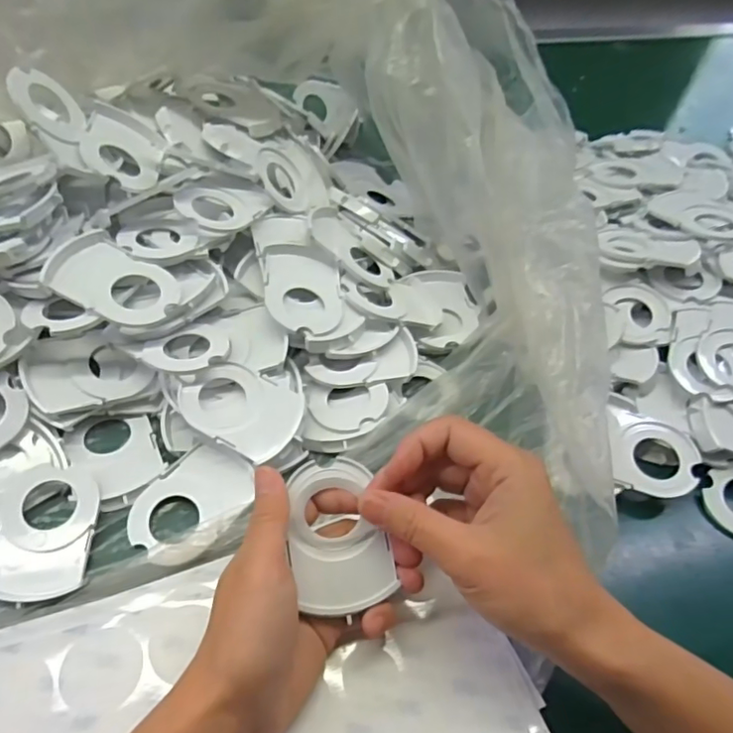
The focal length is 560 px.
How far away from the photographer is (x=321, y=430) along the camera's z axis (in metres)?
0.366

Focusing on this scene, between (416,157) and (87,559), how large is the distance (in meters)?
0.348

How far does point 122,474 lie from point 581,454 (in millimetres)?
273

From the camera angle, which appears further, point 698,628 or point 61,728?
point 698,628

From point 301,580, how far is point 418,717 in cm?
9.1

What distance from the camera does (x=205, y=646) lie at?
0.235 meters

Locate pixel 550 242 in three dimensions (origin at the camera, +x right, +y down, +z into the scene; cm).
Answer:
(11.5, -7.7, 36.2)

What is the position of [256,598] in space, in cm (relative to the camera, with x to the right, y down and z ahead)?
(-4.8, 10.0, 23.4)

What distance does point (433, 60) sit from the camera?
0.391 m

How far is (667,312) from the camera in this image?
0.428 metres

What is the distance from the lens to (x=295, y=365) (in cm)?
38.7

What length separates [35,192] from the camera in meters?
0.363

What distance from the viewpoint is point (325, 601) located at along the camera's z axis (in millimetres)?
272

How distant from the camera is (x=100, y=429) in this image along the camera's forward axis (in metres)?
0.365

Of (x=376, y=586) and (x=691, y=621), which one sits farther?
(x=691, y=621)

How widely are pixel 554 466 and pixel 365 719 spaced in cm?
18.8

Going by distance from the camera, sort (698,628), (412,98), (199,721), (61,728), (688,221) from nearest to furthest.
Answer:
(199,721)
(61,728)
(698,628)
(412,98)
(688,221)

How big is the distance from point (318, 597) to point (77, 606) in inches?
5.24

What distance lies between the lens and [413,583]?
27.7cm

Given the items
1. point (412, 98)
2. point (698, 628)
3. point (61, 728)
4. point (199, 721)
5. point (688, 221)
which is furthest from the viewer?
point (688, 221)

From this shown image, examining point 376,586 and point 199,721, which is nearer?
point 199,721

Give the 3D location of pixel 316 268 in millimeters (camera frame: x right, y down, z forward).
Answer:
(-36, -70, 410)

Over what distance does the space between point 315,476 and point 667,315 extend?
30.0 cm
